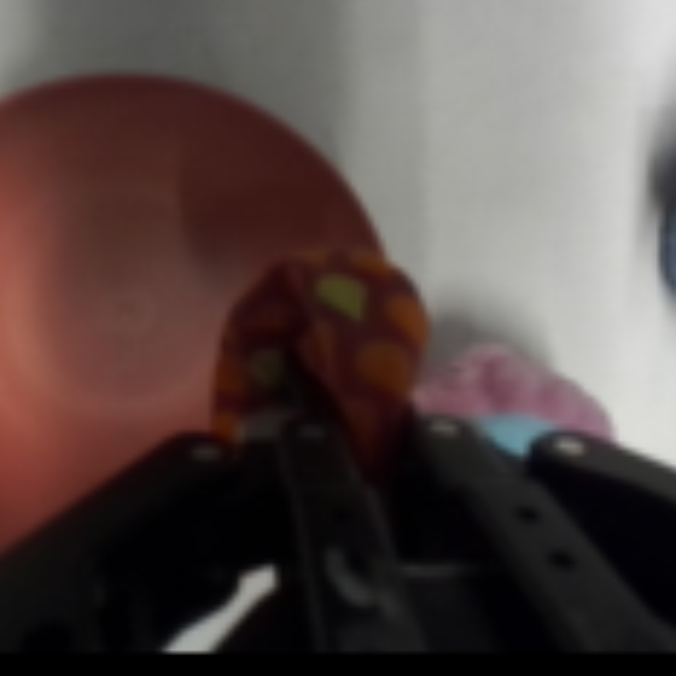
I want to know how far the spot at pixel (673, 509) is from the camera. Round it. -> 11 cm.
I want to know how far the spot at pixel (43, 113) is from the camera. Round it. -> 20 cm.
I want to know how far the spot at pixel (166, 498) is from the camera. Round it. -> 10 cm.
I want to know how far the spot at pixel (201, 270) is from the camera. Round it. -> 27 cm.
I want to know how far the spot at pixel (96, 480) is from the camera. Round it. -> 27 cm.
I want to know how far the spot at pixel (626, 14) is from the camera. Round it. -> 29 cm.
